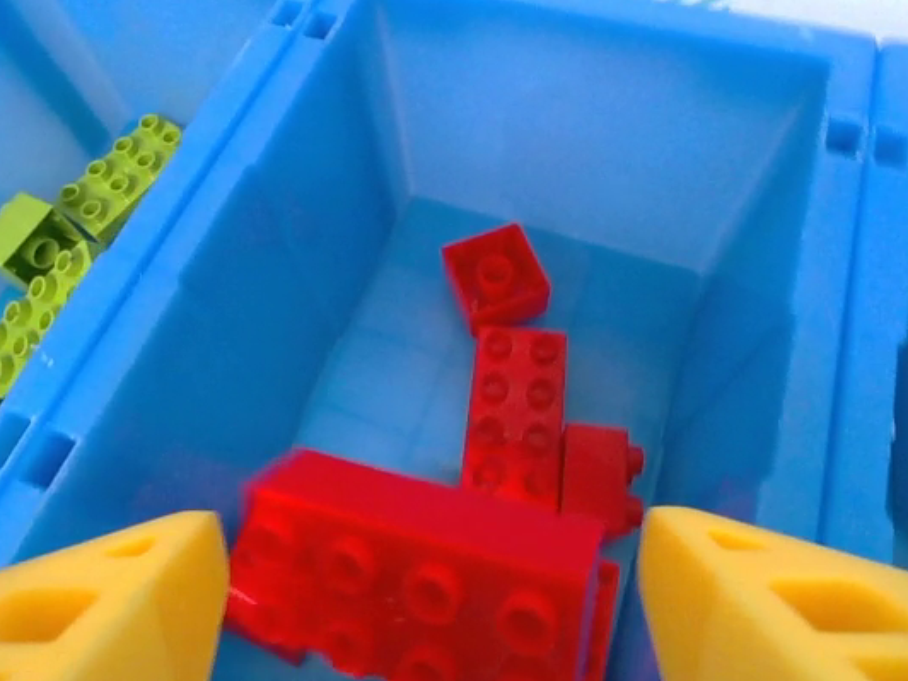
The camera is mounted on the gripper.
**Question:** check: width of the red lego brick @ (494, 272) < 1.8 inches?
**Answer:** Yes

